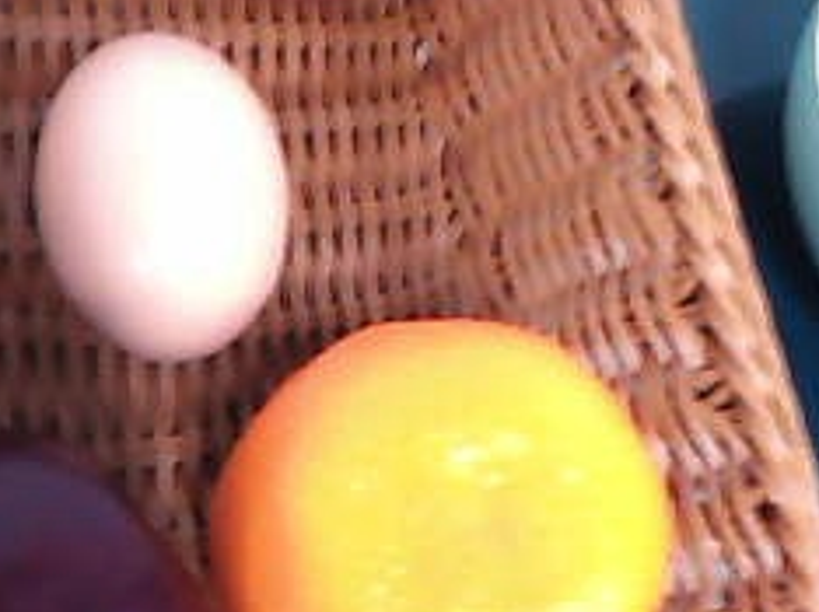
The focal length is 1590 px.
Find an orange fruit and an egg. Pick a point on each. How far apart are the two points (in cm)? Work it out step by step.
Orange fruit: at (442, 508), depth ≈ 25.1 cm
Egg: at (162, 190), depth ≈ 27.4 cm
Difference in the image plane ≈ 7.3 cm
Depth difference = 27.4 - 25.1 = 2.3 cm
Distance = √(difference in the image plane² + depth difference²) = √(7.3² + 2.3²) = 7.7 cm
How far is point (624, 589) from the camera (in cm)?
26.2
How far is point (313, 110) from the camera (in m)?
0.338
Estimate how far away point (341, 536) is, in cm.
24.8
